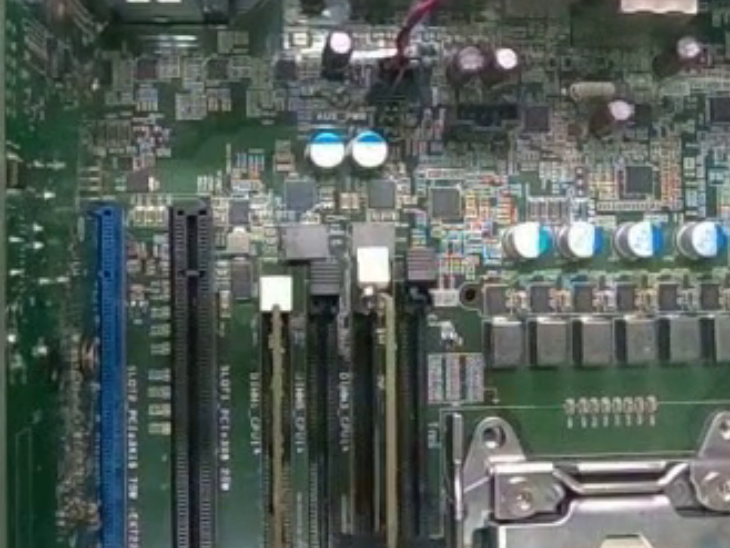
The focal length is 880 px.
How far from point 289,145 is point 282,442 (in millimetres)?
67

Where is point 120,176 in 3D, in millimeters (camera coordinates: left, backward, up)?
(55, -197, 22)

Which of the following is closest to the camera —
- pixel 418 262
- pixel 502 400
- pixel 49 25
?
pixel 49 25

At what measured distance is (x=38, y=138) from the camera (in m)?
0.140

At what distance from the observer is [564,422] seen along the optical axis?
0.675ft

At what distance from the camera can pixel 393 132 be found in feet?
0.664

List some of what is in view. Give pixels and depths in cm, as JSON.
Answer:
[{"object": "processor socket", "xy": [615, 529], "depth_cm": 20.1}]

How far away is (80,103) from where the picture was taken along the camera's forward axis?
16.8cm

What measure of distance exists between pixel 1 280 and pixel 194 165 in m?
0.079

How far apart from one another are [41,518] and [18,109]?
66mm

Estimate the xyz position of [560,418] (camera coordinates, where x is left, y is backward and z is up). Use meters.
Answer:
(-0.045, -0.206, -0.033)

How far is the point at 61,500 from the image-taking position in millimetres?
154

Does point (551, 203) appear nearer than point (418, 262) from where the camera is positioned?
No

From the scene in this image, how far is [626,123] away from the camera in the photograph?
0.201 m

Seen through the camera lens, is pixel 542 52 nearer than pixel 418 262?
No

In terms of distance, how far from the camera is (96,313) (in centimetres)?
18.2

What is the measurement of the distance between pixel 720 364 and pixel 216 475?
11.9 cm

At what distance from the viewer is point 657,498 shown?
0.666ft
